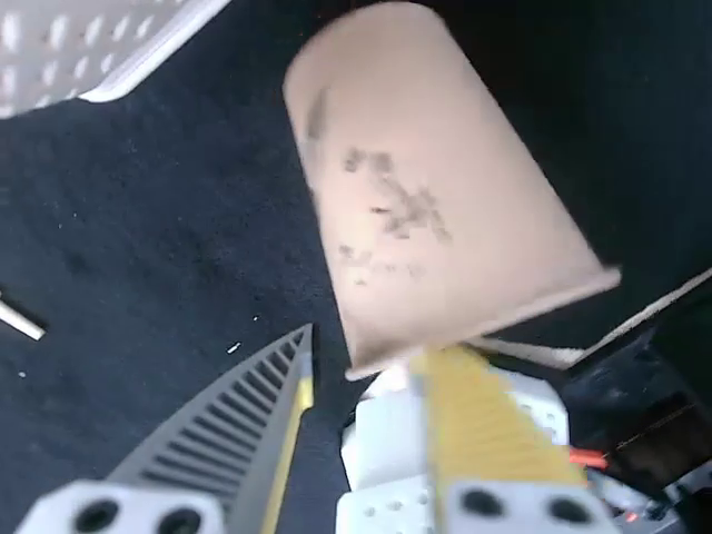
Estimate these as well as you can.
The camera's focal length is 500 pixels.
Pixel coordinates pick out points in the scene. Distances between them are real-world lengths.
> Compute the norm of the vector from pixel column 545, row 38 to pixel column 131, row 256.
About 7.0 inches
> Compute the norm of the vector from pixel column 278, row 392 to pixel column 631, row 273.
About 6.6 inches
> Compute the norm of the vector from pixel column 152, row 472 to pixel column 131, row 323.
About 6.1 inches
> Give me the range from the camera to pixel column 131, row 323.
About 8.8 inches
> What's the depth of pixel column 131, row 256 in this frame?
About 8.3 inches
> Quick one: depth of pixel column 278, row 392?
About 4.2 inches
> Does pixel column 214, row 316 fall at a range of less than 4 inches from the camera? Write 1 for yes and 0 for no.
0
